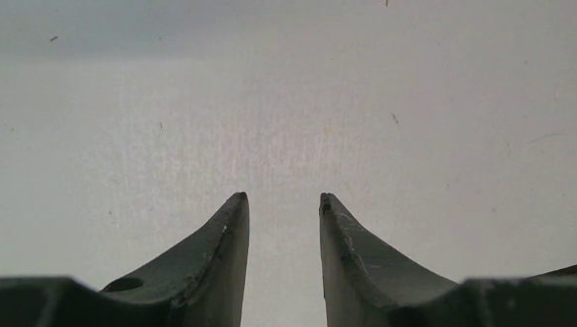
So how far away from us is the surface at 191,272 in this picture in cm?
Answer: 8.0
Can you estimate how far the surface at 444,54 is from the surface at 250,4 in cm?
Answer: 11.7
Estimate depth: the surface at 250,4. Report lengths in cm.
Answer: 18.6
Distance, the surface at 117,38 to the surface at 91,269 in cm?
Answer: 12.1
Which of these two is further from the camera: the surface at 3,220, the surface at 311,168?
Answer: surface at 311,168
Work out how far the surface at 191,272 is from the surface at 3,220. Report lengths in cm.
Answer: 15.8
